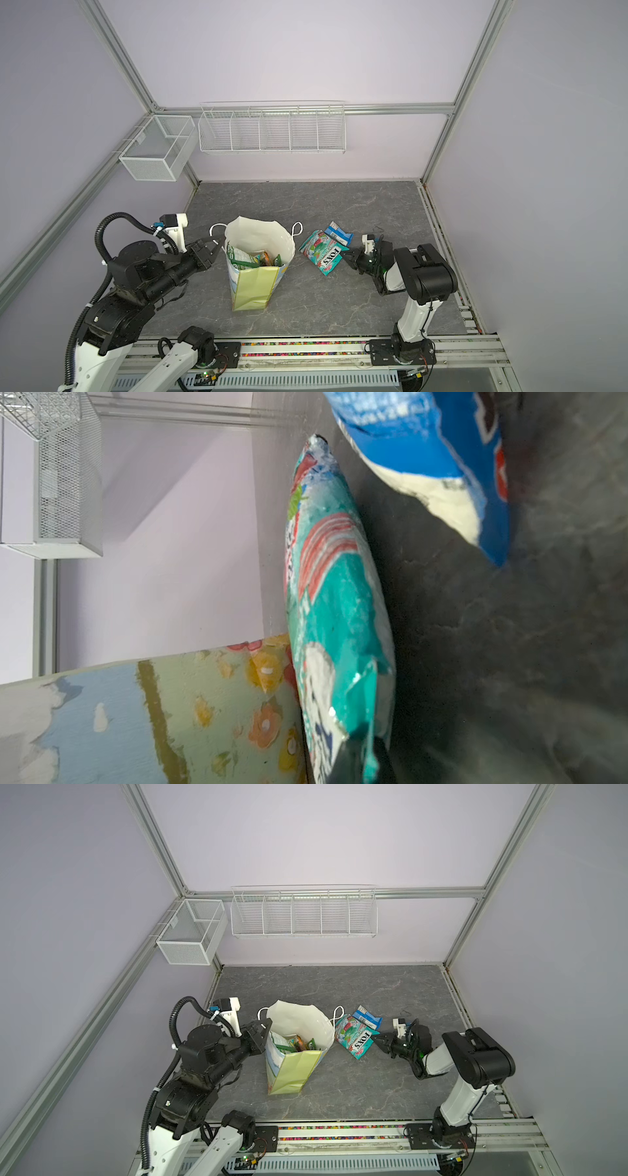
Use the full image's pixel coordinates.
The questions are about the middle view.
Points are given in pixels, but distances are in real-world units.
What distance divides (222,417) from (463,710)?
83.5 centimetres

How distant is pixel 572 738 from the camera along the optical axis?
72 millimetres

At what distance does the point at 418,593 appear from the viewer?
0.13 meters

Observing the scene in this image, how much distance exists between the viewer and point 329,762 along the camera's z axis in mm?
120

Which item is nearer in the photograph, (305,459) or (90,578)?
(305,459)

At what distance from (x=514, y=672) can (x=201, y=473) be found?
2.682 ft

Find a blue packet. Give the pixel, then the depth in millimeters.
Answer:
[397, 395], 64 millimeters

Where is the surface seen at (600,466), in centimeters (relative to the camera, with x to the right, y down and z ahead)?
(5.2, -2.1, 5.9)

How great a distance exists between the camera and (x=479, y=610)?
97 mm

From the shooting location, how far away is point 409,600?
5.35 inches

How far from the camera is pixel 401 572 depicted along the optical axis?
140mm

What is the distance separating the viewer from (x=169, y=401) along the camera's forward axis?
2.546ft

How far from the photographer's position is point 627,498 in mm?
55

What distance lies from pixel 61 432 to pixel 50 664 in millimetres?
375

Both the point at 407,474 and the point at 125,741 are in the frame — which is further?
the point at 125,741

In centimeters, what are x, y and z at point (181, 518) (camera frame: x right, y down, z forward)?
(-27.4, -13.9, 79.3)

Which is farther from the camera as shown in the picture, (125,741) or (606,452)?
(125,741)

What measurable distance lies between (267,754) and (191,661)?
0.10 meters
